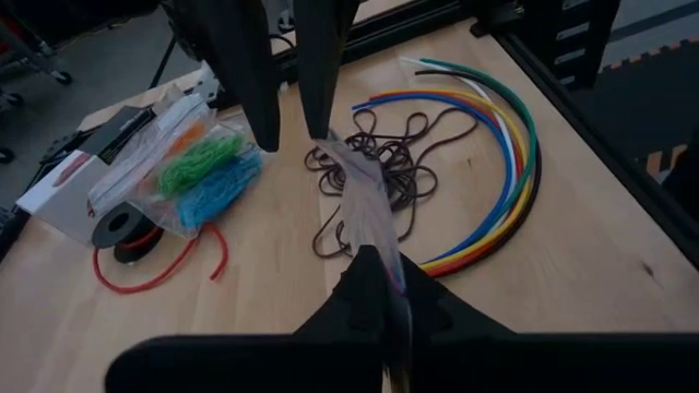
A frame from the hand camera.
The black spool at (115, 228) and the spot at (413, 94): distance?
[A] 37.4 cm
[B] 57.8 cm
=> A
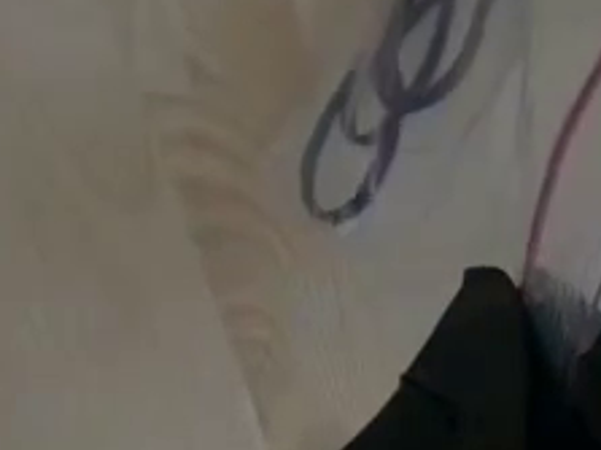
The spot at (206, 351) and the zip strips at (583, 243): distance?
[A] 7.3 cm
[B] 10.9 cm
=> B
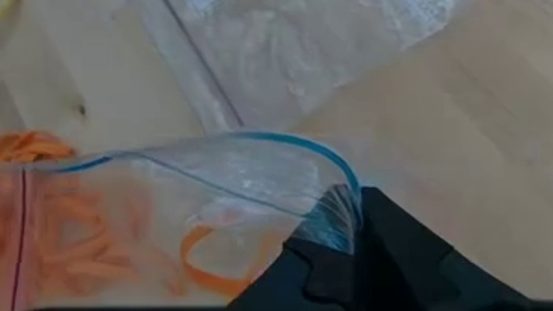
The spot at (192, 174) and the spot at (538, 21): distance?
[A] 43.8 cm
[B] 21.0 cm
=> B
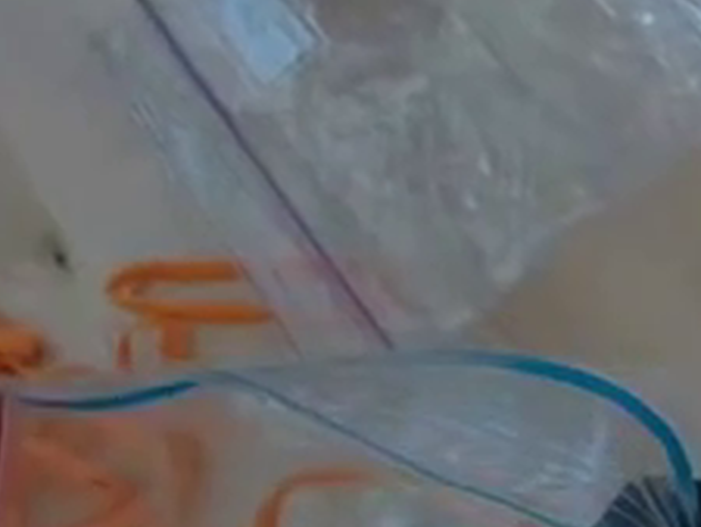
The spot at (524, 519) and the spot at (200, 519): distance?
[A] 12.7 cm
[B] 9.0 cm
=> B
